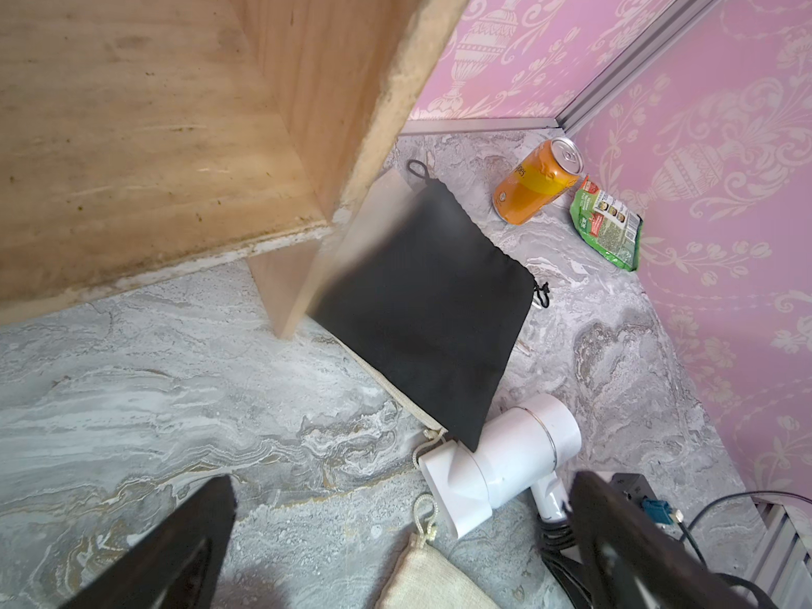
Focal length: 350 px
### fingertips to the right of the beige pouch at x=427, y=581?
No.

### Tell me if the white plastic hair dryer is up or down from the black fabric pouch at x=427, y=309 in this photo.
Down.

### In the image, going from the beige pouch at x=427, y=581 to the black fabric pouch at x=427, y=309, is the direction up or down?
Up.

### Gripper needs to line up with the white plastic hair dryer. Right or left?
Right.

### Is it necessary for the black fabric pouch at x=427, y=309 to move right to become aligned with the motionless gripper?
No.

